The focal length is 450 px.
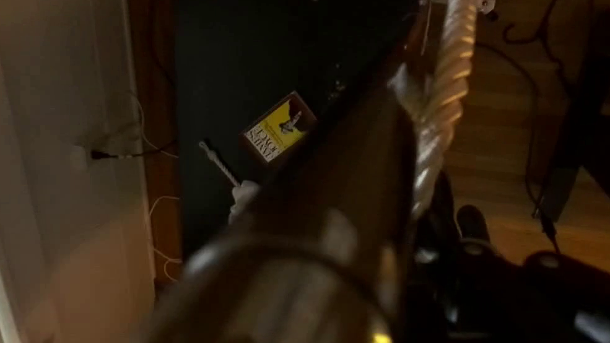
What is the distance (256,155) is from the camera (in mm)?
1181

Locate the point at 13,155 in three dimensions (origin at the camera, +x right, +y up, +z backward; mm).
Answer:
(-738, 40, -1184)

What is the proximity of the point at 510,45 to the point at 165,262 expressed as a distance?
1578mm

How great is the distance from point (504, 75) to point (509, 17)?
6.86 inches

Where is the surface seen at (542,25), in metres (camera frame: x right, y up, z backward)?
(0.698, 0.431, -1.323)

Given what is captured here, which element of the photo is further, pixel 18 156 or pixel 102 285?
pixel 102 285

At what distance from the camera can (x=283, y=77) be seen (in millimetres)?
1091

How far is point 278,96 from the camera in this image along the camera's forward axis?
3.641 feet

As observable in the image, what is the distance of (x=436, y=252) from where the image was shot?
0.442 ft

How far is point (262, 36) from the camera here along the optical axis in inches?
42.00

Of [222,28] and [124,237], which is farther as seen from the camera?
[124,237]

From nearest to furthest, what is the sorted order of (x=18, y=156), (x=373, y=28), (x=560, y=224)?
(x=373, y=28)
(x=18, y=156)
(x=560, y=224)

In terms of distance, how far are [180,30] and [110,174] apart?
72.8cm

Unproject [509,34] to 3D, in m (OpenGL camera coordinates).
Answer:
(0.617, 0.411, -1.357)

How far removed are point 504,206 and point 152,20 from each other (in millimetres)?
1365

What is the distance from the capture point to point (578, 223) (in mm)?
1508

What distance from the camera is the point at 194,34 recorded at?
3.603 ft

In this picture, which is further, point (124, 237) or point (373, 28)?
point (124, 237)

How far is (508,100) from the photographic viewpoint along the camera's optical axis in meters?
1.429

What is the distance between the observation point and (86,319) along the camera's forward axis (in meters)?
1.621

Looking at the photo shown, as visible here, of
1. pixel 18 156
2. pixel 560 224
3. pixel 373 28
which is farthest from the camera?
pixel 560 224

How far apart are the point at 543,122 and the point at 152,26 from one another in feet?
4.346

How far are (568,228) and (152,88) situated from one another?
1538 mm
